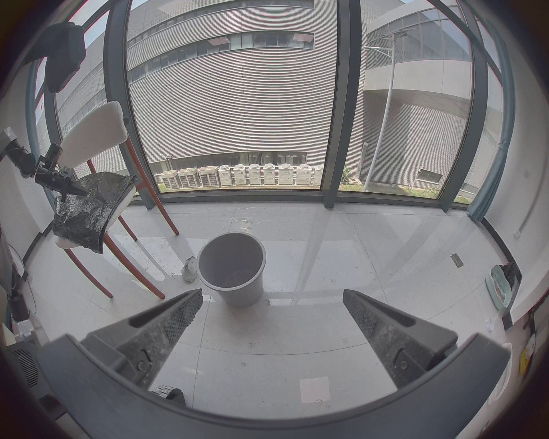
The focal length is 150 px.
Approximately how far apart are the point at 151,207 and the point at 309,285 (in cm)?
130.9

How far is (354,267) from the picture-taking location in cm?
67.2

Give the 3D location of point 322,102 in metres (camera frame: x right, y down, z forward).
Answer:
(0.289, -0.705, 0.719)

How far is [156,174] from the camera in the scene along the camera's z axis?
0.99 meters

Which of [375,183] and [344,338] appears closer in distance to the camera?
[344,338]

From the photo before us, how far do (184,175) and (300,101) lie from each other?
3.161ft

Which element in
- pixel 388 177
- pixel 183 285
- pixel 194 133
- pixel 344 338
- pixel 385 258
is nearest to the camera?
pixel 344 338

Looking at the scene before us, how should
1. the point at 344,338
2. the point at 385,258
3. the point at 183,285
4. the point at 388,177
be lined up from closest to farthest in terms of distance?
the point at 344,338, the point at 183,285, the point at 385,258, the point at 388,177

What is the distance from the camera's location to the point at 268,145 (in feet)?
2.98

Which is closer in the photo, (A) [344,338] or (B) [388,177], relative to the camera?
(A) [344,338]

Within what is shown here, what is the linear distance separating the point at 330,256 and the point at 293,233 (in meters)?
0.24

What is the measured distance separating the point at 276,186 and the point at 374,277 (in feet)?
2.86

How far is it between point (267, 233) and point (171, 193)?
36.80 inches

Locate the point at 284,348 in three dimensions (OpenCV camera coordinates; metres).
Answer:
(0.038, 0.456, 0.425)

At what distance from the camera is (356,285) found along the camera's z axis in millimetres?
597

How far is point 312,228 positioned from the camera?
88.0 cm

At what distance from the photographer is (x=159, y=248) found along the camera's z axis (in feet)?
2.44

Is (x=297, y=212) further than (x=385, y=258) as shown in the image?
Yes

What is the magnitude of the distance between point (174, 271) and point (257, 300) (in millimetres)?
448

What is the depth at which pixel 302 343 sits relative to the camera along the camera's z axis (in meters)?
0.44

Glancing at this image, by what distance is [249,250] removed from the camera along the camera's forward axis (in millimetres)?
569

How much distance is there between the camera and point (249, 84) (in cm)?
65.3

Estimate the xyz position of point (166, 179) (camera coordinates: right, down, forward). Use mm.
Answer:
(-877, -328, 1031)
